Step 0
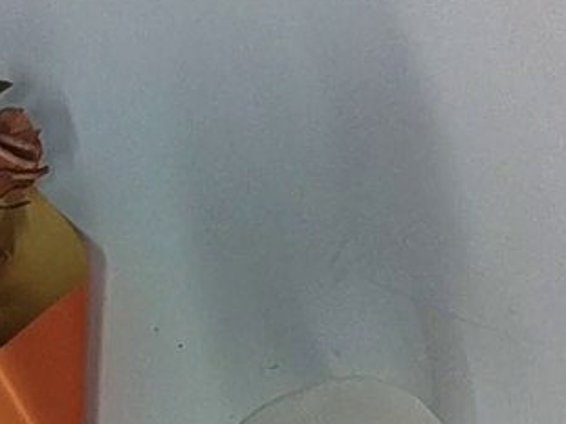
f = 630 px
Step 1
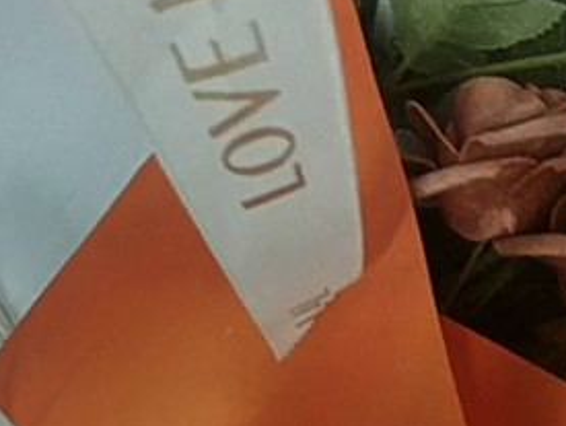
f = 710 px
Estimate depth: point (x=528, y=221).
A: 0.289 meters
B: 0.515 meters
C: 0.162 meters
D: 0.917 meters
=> C
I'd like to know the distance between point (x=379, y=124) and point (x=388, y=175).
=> 0.014 meters.
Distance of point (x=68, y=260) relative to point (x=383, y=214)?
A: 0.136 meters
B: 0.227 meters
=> A
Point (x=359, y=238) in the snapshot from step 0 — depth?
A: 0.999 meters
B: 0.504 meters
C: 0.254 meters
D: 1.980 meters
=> C
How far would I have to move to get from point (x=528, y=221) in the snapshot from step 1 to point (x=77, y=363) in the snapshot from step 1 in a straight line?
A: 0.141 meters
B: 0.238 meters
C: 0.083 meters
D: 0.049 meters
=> A
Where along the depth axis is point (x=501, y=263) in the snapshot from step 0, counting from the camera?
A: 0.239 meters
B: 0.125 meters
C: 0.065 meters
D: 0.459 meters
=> A
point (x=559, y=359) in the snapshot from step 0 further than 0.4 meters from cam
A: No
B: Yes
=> A
